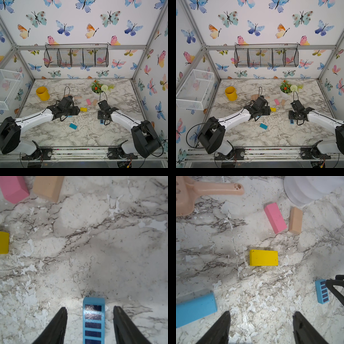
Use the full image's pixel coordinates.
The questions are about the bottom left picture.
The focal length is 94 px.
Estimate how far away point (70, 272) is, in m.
0.137
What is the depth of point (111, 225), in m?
0.126
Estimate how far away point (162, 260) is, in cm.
12.1
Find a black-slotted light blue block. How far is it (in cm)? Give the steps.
Position in the image: (93, 321)
Edge pixels: (82, 320), (104, 320)
Apparent size = 104 − 82 = 22 px
Physical size ≈ 2.7 cm
Distance from the camera = focal length × physical size / apparent size = 94 × 2.7 / 22 = 11.5 cm
